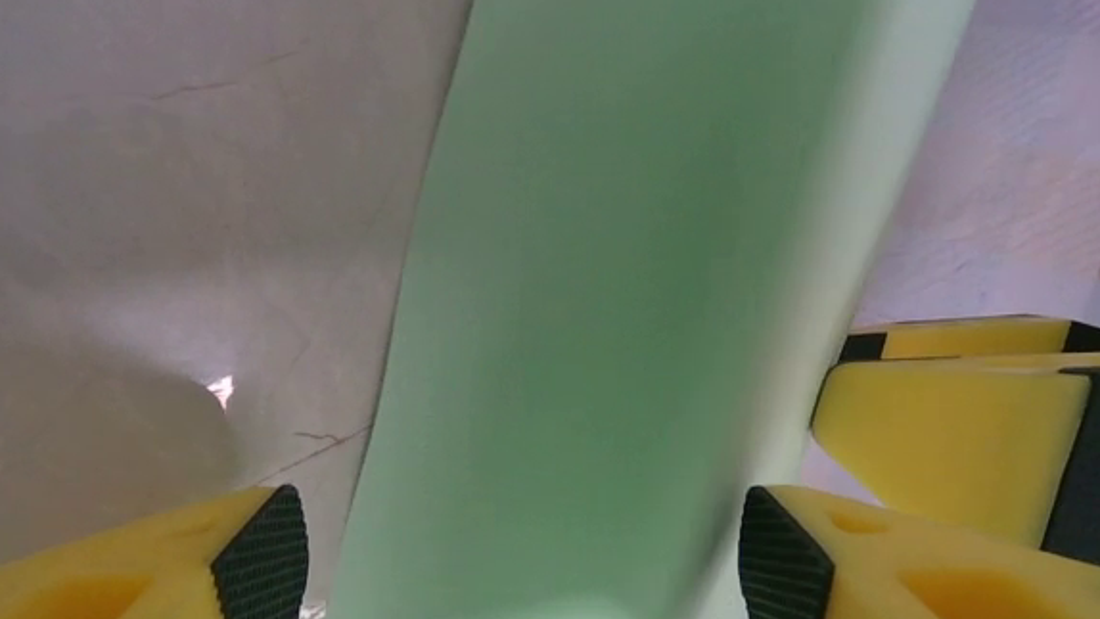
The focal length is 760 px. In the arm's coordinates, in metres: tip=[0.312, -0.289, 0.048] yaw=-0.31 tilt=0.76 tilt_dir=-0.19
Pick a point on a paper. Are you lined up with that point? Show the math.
Paper: at (679, 161)
Where the gripper would land if it went straight down: (386, 425)
Error right in the image ≈ 0.062 m
Error up in the image ≈ 0.030 m
Image right, in the arm's axes = (cos(yaw), sin(yaw)) = (cos(-0.31), sin(-0.31)) = (0.952, -0.305)
Image up, in the arm's axes = (-sin(yaw), cos(yaw)) = (0.305, 0.952)
Move = error right × image right + error up × image up = 0.062 × (0.952, -0.305) + 0.030 × (0.305, 0.952) = (0.068, 0.010) m
Target = tip + move = (0.312, -0.289) + (0.068, 0.010) = (0.380, -0.279) m
Distance to move = √(0.068² + 0.010²) = 0.069 m
Lined up (within 0.02 m)? 0.069 ≥ 0.02, so no
